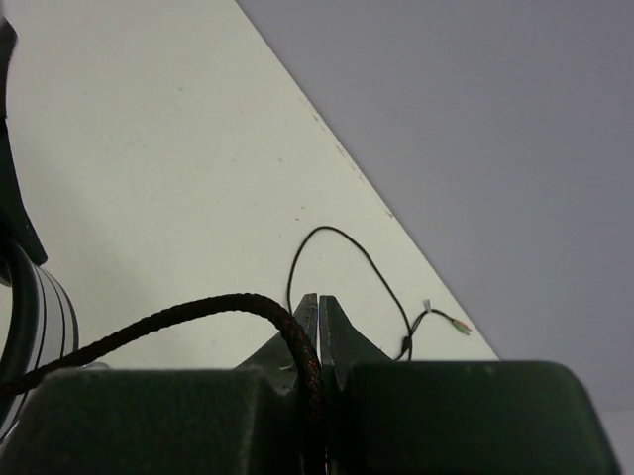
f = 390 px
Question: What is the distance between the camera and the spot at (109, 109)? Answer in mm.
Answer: about 497 millimeters

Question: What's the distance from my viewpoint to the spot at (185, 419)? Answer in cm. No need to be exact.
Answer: about 3 centimeters

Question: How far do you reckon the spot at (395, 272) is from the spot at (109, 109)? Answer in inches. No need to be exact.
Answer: about 20 inches

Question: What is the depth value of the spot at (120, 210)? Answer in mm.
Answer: about 451 millimeters

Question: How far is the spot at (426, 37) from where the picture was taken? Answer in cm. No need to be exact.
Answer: about 58 centimeters

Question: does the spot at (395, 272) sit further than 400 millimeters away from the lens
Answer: yep

